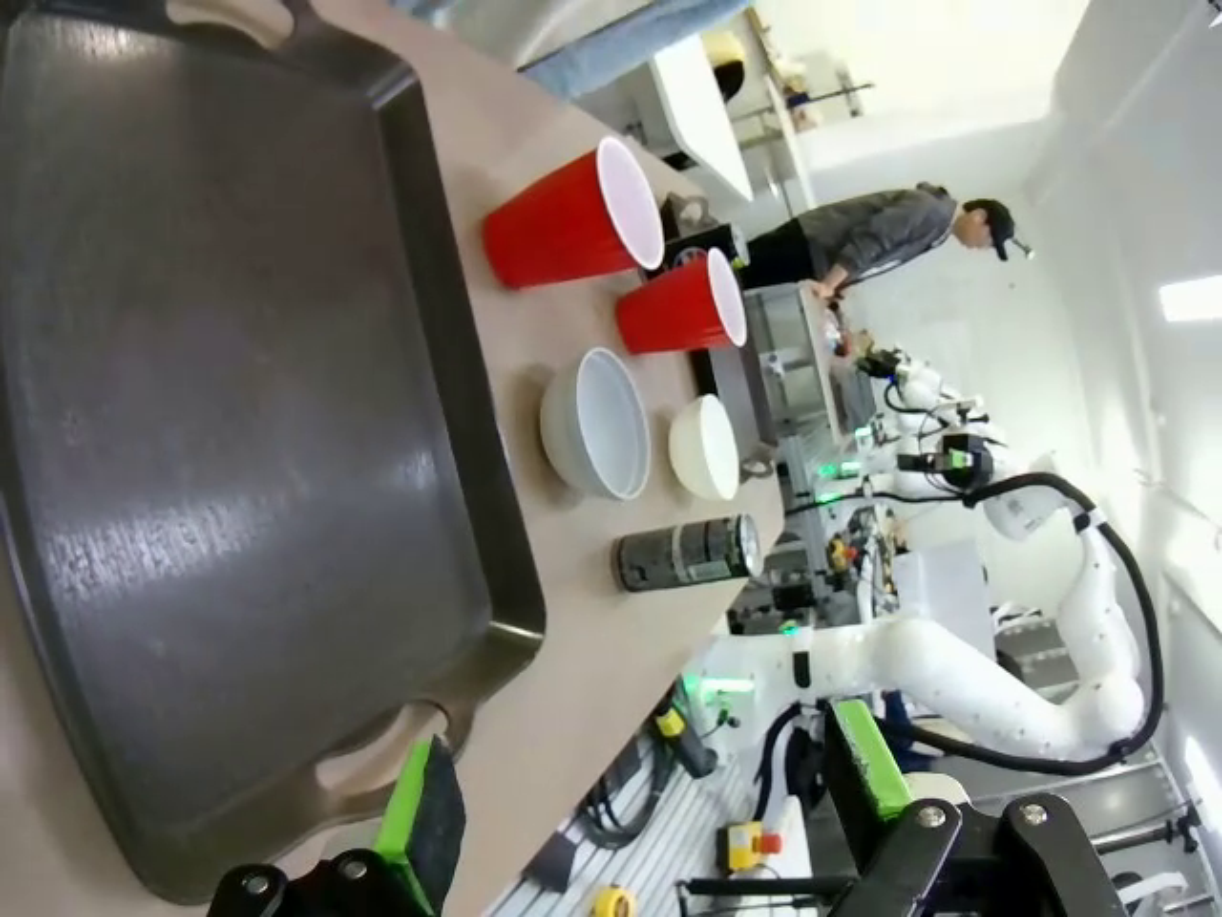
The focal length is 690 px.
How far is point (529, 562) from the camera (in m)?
0.414
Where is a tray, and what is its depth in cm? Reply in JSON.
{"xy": [270, 549], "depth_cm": 28.9}
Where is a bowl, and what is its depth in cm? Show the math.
Pixel: (604, 392)
Edge pixels: (595, 348), (595, 493)
Apparent size = 493 − 348 = 145 px
True size ≈ 10.6 cm
Depth = focal length × true size ÷ apparent size = 690 × 10.6 ÷ 145 = 50.4 cm
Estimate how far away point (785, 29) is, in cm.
285.5
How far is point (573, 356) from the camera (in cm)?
55.7
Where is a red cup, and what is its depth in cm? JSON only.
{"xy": [587, 220], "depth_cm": 42.0}
